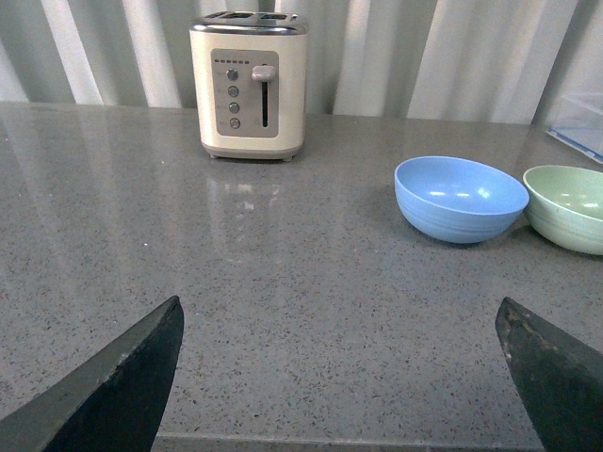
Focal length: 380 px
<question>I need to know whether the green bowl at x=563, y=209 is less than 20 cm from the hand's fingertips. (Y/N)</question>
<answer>N</answer>
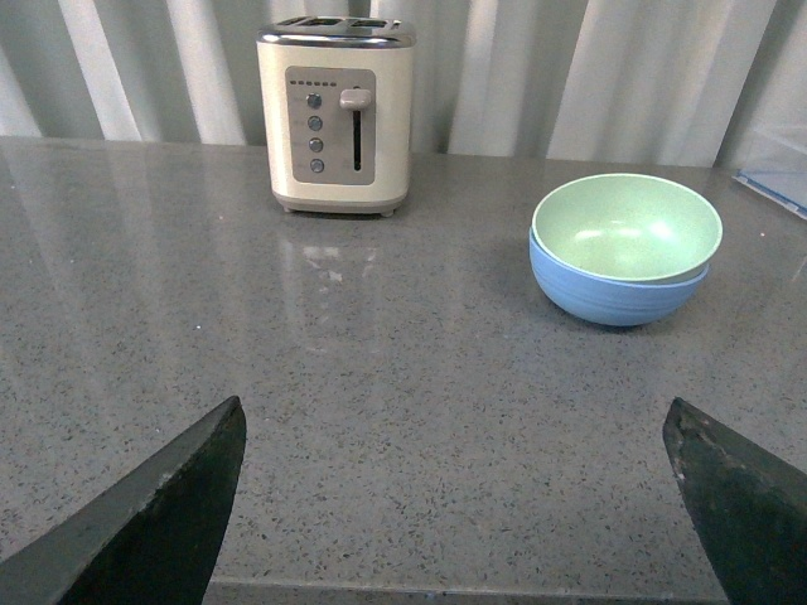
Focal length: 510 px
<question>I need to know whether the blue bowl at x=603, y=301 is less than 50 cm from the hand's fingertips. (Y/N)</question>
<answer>Y</answer>
